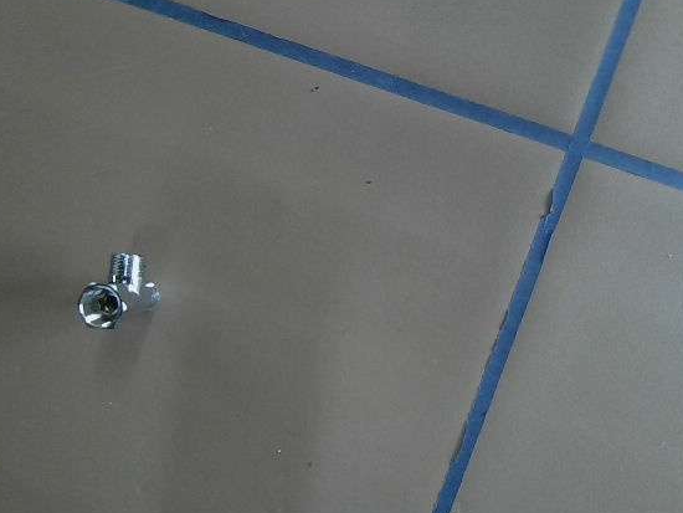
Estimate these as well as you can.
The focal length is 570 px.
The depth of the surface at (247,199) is 352 millimetres.
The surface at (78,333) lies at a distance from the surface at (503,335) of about 263 millimetres.
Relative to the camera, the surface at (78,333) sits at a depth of 360 millimetres.
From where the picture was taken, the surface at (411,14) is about 344 millimetres away.
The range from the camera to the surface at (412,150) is 346 millimetres.
